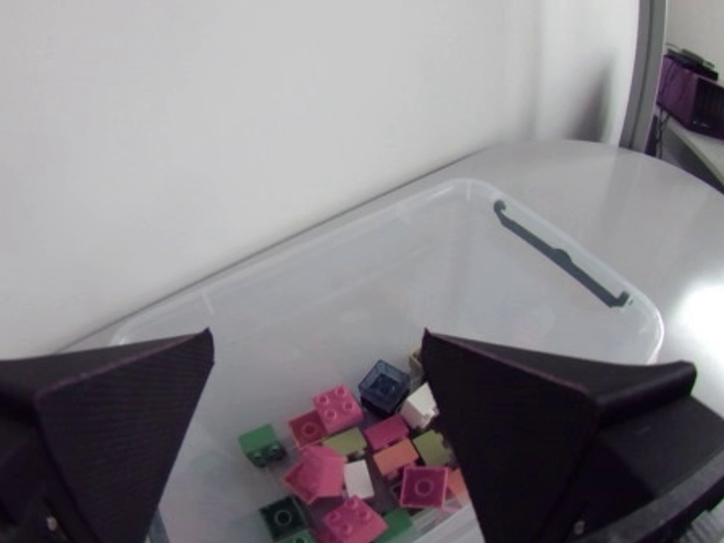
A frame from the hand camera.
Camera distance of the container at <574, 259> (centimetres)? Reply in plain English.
Approximately 21.5 centimetres.
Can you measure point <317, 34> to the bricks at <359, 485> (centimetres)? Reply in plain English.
Straight line: 47.3 centimetres.
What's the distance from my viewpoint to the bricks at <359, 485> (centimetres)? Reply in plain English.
Roughly 24.3 centimetres from the viewpoint.
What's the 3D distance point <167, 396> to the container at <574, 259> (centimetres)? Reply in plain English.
About 23.7 centimetres apart.
